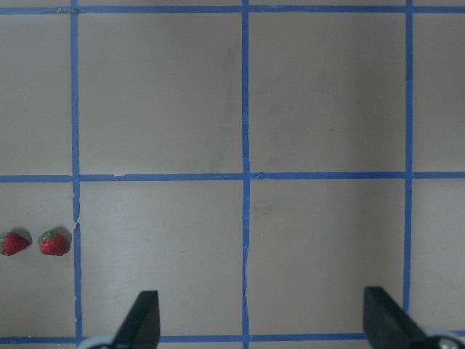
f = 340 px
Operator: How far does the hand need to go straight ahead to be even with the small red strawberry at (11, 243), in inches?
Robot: Close to 11.5 in.
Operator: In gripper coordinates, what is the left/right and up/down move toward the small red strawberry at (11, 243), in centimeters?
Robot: It's 31.9 cm left and 6.6 cm down in the gripper's frame.
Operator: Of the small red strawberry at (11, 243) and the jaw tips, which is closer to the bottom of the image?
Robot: The jaw tips are closer to the bottom edge than the small red strawberry at (11, 243).
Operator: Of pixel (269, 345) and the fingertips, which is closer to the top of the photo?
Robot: The fingertips are nearer the top of the photo than pixel (269, 345).
